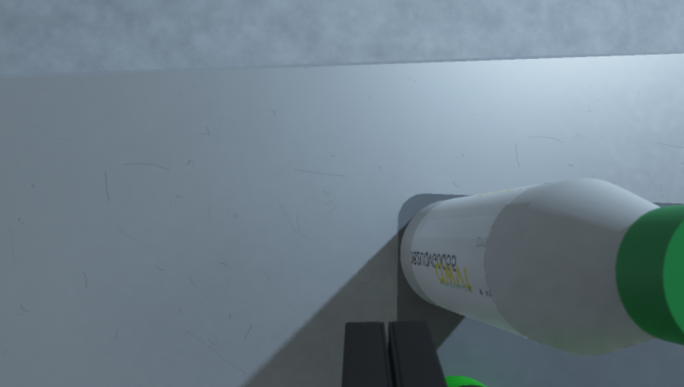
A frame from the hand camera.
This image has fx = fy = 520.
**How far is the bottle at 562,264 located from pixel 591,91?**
16.3 centimetres

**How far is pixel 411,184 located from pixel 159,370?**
13.2 centimetres

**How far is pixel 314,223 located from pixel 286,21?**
88.8 centimetres

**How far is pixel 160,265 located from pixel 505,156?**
16.2 centimetres

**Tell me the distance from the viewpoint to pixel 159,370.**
21.0 centimetres

